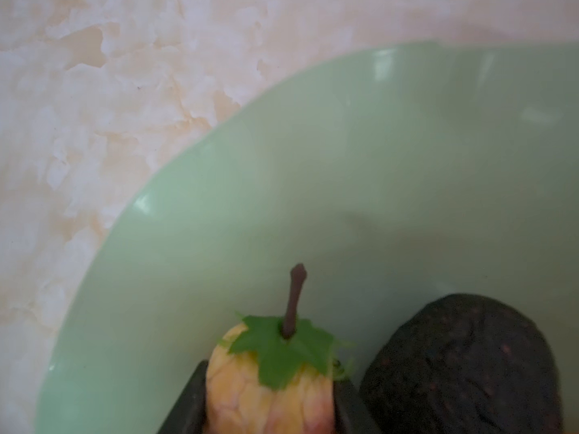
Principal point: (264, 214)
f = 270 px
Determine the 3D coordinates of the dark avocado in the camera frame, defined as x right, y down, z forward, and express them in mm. (53, 42, 73)
